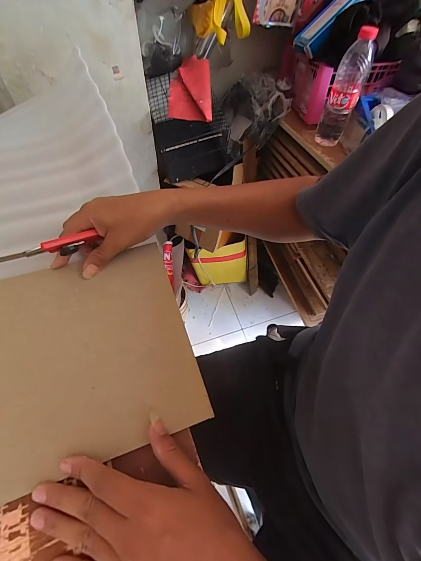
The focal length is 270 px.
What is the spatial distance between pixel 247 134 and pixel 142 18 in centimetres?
37.6

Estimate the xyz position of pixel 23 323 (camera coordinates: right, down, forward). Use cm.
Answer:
(-22.0, 5.0, 32.1)

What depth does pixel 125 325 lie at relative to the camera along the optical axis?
0.331m

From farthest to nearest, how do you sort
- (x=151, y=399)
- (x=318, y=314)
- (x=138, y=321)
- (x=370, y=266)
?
(x=318, y=314) > (x=138, y=321) > (x=151, y=399) > (x=370, y=266)

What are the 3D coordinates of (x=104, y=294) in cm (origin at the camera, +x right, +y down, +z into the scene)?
(-13.5, 1.6, 34.8)

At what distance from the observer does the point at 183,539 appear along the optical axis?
21.7 cm

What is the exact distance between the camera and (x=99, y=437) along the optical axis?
0.283m

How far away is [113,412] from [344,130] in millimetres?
741

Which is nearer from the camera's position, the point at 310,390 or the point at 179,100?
the point at 310,390

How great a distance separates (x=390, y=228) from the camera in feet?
0.750

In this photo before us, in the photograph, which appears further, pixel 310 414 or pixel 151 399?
pixel 310 414

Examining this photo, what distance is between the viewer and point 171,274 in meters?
1.053

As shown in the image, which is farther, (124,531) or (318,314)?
(318,314)

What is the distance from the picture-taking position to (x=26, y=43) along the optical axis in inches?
19.10

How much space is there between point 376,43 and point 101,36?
21.88 inches

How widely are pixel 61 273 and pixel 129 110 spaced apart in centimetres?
52.1

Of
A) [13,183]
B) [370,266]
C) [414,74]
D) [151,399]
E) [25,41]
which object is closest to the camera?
[370,266]

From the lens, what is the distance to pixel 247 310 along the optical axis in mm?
1318

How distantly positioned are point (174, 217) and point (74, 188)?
19.8 cm

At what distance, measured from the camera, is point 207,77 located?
669 mm

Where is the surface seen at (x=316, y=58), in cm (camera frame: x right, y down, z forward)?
(24.7, -52.2, 60.8)

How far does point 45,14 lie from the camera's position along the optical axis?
0.459 metres

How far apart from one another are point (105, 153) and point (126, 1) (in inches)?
13.38
